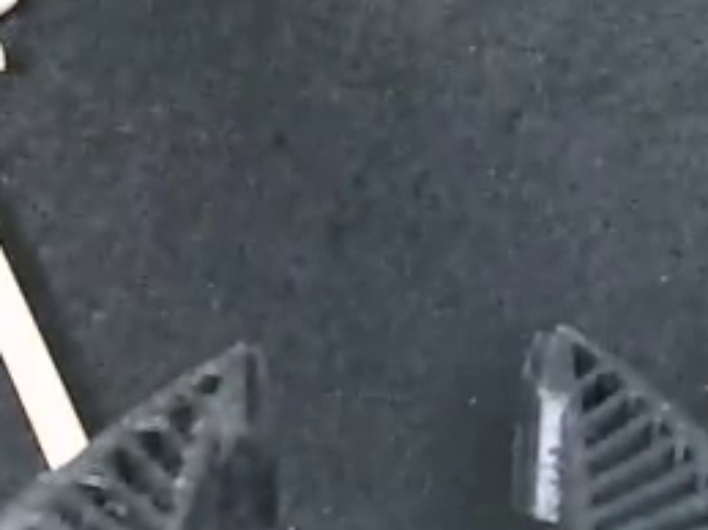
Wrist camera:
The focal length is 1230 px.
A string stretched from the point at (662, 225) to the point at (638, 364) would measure 0.022 m.
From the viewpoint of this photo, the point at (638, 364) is 0.175 m away.
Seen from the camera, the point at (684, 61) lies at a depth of 0.190 m.
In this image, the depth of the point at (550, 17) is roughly 0.193 m.
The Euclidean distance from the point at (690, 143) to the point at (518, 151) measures 0.027 m.
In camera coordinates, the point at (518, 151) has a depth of 0.186 m.
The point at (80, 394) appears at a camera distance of 0.175 m.
